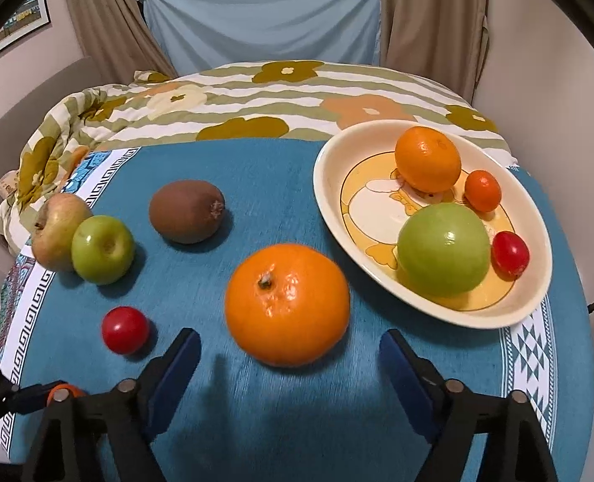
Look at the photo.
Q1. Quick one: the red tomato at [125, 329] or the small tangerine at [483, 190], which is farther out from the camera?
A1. My answer is the small tangerine.

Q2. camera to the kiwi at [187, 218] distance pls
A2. About 15.9 centimeters.

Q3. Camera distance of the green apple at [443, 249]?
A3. It's roughly 11.0 centimeters from the lens.

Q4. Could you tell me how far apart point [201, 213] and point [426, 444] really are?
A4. Just about 19.9 centimeters.

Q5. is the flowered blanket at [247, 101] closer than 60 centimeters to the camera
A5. No.

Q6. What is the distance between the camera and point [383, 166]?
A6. Roughly 21.5 centimeters.

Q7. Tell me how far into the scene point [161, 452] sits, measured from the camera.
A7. Roughly 9.4 centimeters from the viewpoint.

